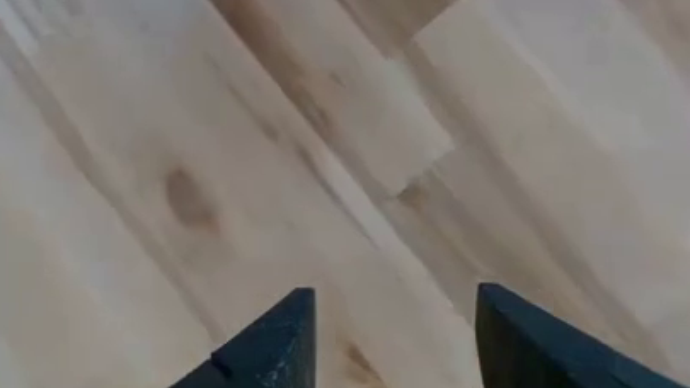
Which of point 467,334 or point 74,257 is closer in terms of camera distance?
point 467,334

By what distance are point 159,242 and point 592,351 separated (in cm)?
21.6

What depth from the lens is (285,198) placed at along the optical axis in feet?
0.81

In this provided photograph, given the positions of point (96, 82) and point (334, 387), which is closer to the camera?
point (334, 387)

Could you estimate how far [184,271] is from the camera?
25.2 centimetres

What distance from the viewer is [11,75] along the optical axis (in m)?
0.28

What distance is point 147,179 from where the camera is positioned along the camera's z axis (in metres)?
0.26

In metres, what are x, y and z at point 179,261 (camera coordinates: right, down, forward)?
(-0.076, 0.031, 0.252)

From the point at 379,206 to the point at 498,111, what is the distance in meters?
0.07

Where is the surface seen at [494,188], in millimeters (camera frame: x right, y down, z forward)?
(63, -2, 233)

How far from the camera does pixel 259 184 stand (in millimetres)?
250

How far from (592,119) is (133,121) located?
20.5 centimetres

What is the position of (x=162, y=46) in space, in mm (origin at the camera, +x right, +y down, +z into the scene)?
(-86, -69, 263)

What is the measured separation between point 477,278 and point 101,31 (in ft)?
0.69

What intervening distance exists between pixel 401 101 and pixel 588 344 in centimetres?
17.6

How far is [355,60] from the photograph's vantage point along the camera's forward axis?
247 mm

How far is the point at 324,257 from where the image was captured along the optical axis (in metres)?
0.24

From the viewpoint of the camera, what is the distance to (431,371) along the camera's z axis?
23.1 centimetres

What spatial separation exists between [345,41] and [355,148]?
0.05 m

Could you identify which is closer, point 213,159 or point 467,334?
point 467,334

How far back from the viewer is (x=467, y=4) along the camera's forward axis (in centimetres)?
24.2
